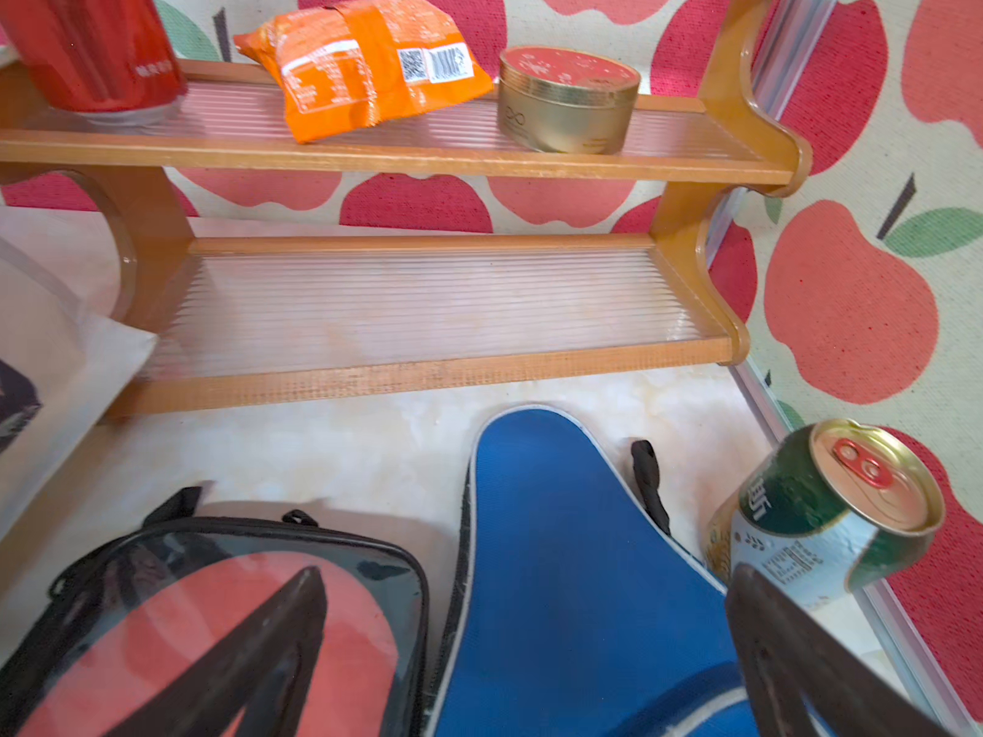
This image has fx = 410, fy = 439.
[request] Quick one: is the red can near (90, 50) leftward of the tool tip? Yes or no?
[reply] Yes.
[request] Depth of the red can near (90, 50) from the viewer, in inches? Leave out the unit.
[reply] 8.2
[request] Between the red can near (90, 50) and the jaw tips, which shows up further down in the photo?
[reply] The jaw tips.
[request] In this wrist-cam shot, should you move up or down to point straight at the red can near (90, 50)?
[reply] up
